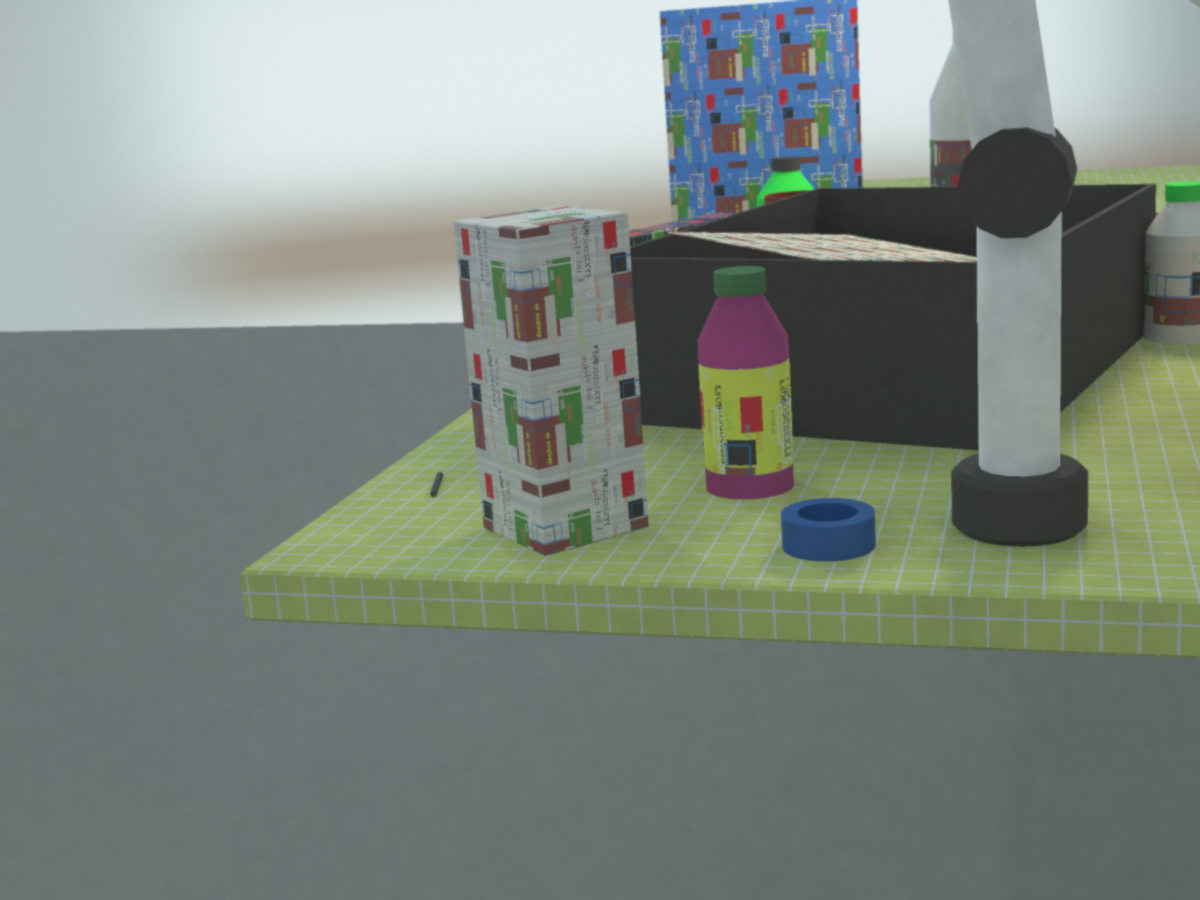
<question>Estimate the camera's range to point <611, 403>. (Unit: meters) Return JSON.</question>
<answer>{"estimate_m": 0.84}</answer>
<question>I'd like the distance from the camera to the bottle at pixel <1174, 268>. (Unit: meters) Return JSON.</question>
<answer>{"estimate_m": 1.20}</answer>
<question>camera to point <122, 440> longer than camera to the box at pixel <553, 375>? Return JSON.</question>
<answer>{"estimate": true}</answer>
